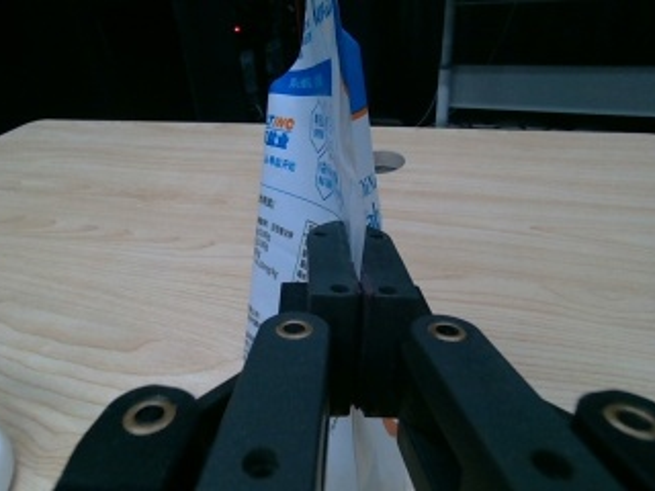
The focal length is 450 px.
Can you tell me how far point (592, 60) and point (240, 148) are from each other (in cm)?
131.9

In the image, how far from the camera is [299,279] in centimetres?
13.1

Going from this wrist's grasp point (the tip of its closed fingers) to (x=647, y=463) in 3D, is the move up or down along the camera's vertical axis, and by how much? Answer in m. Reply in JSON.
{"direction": "down", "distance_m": 0.018}

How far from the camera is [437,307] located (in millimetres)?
255

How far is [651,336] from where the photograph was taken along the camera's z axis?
22.6 cm

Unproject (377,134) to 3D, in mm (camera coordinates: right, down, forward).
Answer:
(52, -117, 470)

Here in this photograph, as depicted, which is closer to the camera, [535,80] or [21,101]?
[21,101]

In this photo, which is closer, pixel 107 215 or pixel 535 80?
pixel 107 215

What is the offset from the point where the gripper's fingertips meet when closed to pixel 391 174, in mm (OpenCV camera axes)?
(52, -68, 280)

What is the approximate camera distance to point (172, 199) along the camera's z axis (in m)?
0.396

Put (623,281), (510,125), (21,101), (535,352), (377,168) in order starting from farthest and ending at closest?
(510,125)
(21,101)
(377,168)
(623,281)
(535,352)

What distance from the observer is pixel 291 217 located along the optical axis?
12.9 centimetres

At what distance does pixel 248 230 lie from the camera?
342mm

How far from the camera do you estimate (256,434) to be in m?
0.051

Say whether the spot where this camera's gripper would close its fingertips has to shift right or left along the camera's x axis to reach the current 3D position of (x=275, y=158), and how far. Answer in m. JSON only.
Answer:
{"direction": "left", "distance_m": 0.019}

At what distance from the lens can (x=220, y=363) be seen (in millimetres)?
238

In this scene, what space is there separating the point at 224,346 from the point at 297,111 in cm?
16.7

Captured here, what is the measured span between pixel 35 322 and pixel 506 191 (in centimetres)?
34.8

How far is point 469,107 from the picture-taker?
5.145 ft

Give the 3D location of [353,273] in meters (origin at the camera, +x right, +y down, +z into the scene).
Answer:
(0.005, 0.005, 0.089)

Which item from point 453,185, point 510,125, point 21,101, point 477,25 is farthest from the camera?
point 510,125

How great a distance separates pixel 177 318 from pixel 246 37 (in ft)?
4.883

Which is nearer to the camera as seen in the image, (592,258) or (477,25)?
(592,258)

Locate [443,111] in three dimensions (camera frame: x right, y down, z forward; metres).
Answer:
(0.403, -0.469, 1.573)

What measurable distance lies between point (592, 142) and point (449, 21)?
119.1 centimetres

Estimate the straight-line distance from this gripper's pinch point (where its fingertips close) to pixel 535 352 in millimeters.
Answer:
157
